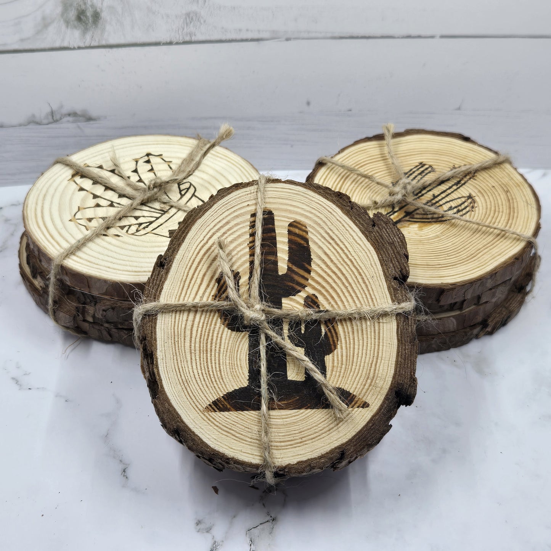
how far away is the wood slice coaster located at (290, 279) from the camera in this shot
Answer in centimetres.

32.3 centimetres

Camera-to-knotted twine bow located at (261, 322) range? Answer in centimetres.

31.2 centimetres

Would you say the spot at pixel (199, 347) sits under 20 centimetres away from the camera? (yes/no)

No

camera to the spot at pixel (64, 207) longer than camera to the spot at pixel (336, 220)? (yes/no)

Yes

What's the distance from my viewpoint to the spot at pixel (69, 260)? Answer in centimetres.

35.8 centimetres

